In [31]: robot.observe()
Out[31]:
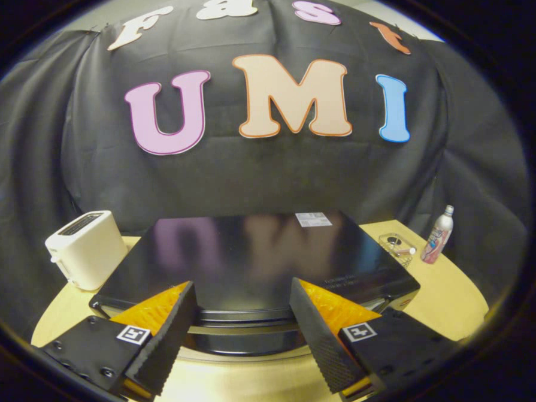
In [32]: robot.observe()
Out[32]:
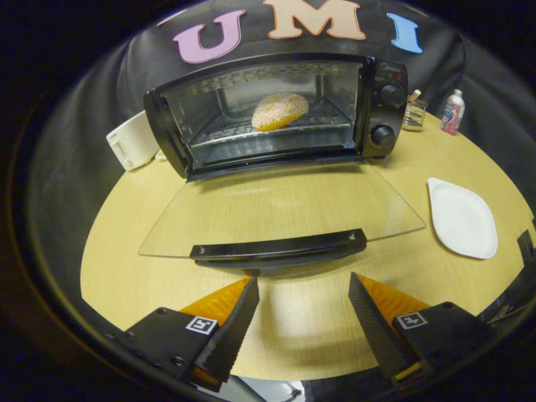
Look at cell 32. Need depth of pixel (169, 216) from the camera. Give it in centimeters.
25.9
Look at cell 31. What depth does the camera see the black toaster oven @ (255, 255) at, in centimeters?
20.7
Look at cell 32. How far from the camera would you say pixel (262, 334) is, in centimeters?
11.8
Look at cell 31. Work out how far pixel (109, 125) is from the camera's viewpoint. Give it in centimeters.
45.1
